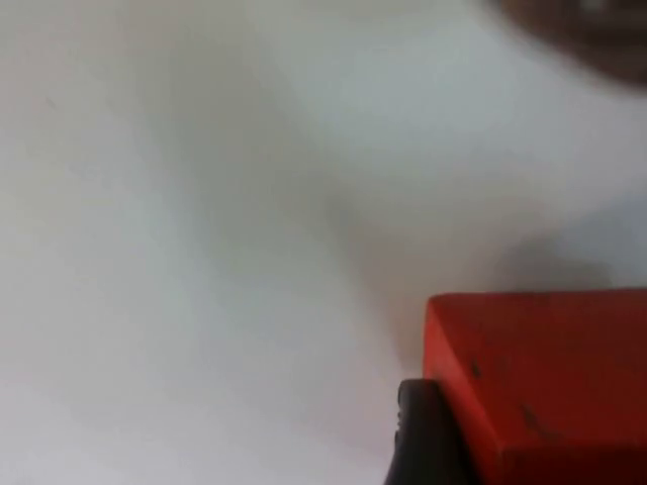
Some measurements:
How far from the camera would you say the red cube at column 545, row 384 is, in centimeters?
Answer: about 9.4cm
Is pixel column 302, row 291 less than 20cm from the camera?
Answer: yes
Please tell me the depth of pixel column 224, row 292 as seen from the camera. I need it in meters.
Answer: about 0.131m
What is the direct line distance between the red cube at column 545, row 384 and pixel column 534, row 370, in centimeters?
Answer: about 0.4cm
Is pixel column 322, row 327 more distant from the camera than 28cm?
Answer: no
